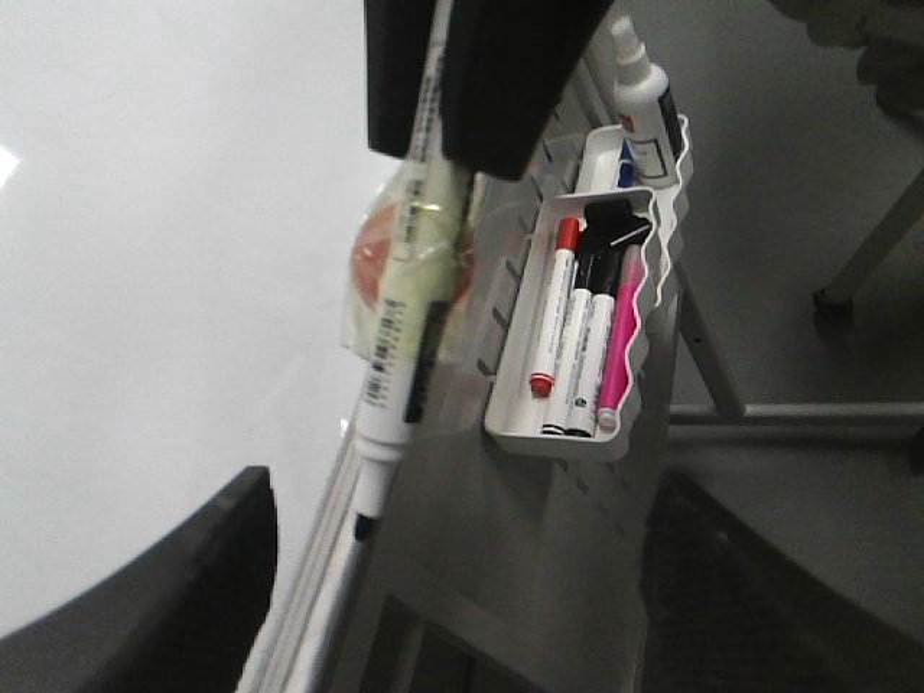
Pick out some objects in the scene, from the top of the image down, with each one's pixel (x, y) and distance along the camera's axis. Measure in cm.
white bottle: [643, 100], 54.1 cm
black eraser: [607, 211], 52.5 cm
pink marker: [614, 384], 42.8 cm
white plastic tray: [513, 416], 45.0 cm

